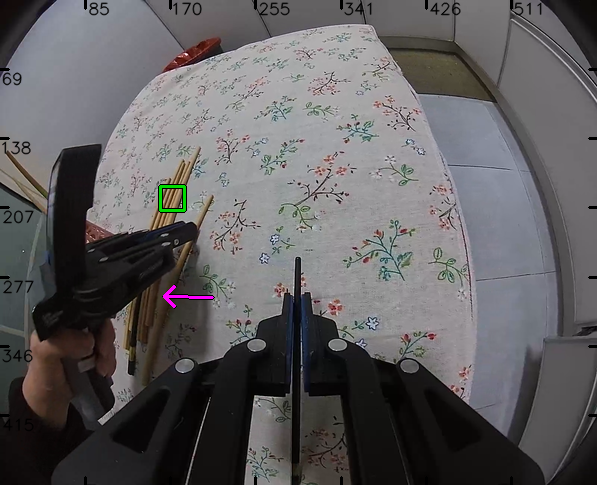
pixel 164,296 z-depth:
21.3cm.
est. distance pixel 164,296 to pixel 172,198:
12.4cm.
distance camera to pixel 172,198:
25.7cm.
